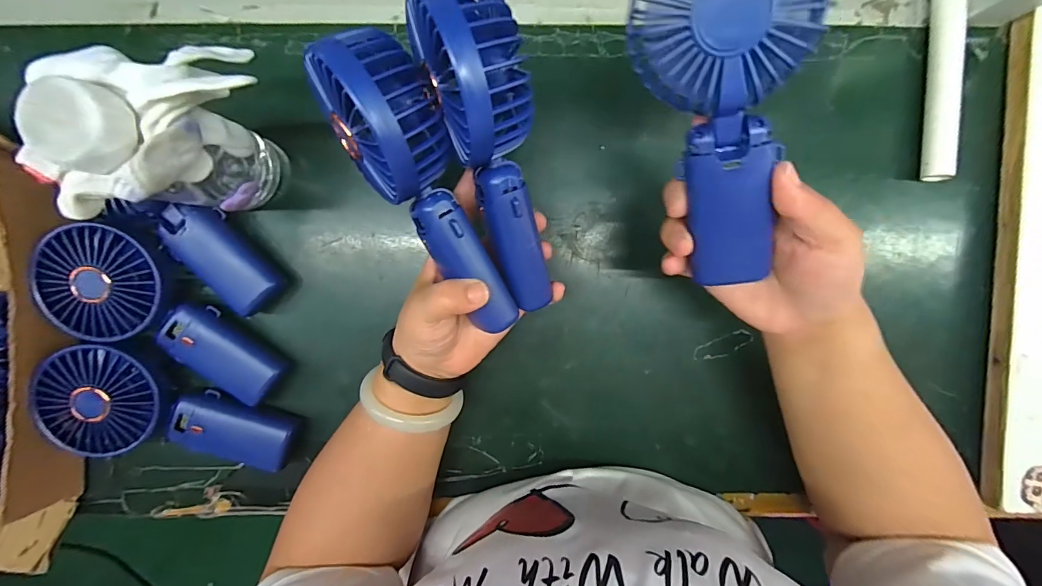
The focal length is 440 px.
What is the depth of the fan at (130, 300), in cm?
34.7
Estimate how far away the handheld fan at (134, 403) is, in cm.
34.9
